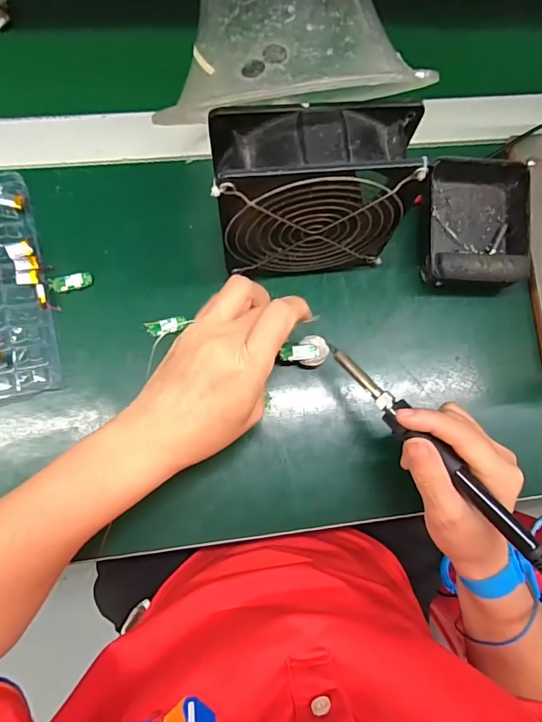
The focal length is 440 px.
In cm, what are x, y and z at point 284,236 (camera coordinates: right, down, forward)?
(1.0, -8.0, 30.2)

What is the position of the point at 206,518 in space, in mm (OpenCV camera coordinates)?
(-48, 120, 323)

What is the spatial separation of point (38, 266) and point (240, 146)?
0.183 metres

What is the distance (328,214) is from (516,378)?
208mm

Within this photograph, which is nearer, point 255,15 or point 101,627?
point 255,15

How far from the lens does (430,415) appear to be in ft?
0.850

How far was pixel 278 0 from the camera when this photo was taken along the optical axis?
245mm

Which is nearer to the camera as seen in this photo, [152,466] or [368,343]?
[152,466]

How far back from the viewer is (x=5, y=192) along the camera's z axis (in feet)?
1.164

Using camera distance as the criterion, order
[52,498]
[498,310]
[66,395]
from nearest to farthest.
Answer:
[52,498] < [66,395] < [498,310]

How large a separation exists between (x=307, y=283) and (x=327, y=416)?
108 mm

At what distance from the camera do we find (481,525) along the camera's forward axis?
0.254 metres

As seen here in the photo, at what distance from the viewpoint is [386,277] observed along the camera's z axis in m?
0.363

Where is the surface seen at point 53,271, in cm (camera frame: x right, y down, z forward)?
(-16.2, -6.4, 34.8)

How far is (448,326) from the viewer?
0.359m

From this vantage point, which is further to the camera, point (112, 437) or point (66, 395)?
point (66, 395)

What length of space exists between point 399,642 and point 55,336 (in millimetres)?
340

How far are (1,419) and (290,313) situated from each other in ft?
0.752

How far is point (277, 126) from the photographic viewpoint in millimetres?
257

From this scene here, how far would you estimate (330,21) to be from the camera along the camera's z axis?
0.246 metres

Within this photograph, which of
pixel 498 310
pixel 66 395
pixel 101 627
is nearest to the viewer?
pixel 66 395

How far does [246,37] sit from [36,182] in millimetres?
205

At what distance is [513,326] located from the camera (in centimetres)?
36.3
